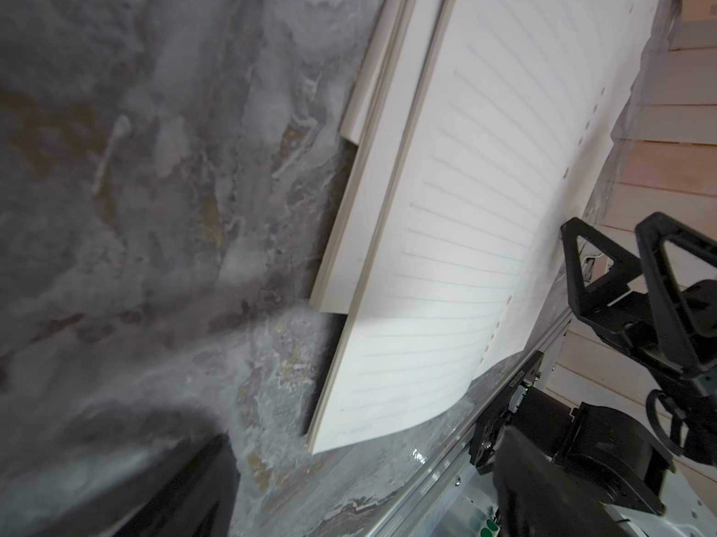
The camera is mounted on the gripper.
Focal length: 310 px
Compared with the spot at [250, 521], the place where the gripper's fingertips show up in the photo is higher.
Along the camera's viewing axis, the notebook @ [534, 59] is 12.3 cm out.
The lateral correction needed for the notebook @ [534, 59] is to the right.
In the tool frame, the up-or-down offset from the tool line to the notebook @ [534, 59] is 10.3 cm up.
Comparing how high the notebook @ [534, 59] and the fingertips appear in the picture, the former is higher.
